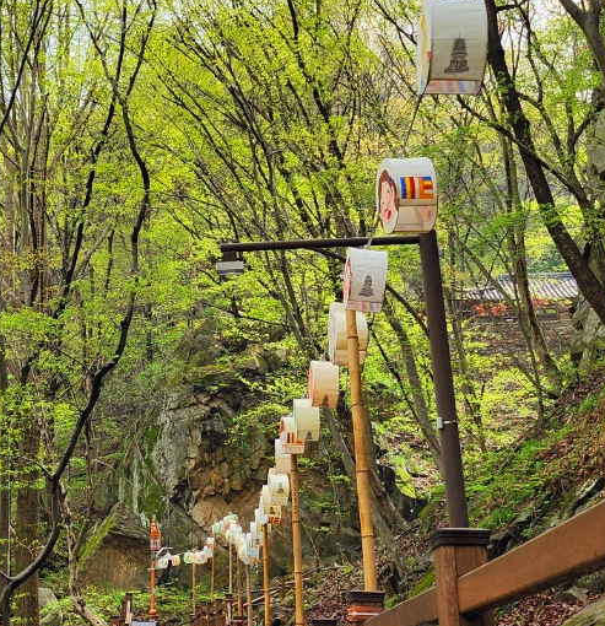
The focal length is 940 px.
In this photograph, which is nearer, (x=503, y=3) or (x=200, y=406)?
(x=503, y=3)

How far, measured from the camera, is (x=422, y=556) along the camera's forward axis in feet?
51.7

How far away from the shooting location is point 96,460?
913 inches

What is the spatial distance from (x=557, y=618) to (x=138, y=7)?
30.4 feet

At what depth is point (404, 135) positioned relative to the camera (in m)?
13.7

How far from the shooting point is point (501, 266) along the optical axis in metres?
17.5

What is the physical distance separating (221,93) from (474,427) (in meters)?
8.20

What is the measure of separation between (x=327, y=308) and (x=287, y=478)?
253 centimetres

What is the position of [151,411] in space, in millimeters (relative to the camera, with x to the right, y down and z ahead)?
(-4724, 3051, 29340)

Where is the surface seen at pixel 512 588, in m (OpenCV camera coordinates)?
(0.51, 0.67, 2.46)

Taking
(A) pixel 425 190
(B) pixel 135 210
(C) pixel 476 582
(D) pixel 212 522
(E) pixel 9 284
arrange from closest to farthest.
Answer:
1. (C) pixel 476 582
2. (A) pixel 425 190
3. (E) pixel 9 284
4. (B) pixel 135 210
5. (D) pixel 212 522

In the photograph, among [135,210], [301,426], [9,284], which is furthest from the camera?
[135,210]

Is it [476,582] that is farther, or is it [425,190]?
[425,190]

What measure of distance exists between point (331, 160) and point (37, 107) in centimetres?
424

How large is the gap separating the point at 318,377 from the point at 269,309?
20.5 ft

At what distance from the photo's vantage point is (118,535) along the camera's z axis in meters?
28.0

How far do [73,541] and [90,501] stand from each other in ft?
41.0

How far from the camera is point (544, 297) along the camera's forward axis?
108 ft

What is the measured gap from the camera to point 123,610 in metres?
23.6

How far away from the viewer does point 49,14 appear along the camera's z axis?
12560 millimetres

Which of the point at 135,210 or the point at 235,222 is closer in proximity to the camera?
the point at 235,222

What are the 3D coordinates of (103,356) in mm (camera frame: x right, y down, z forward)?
(-3089, 669, 14476)

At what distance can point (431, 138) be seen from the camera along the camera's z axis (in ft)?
47.1
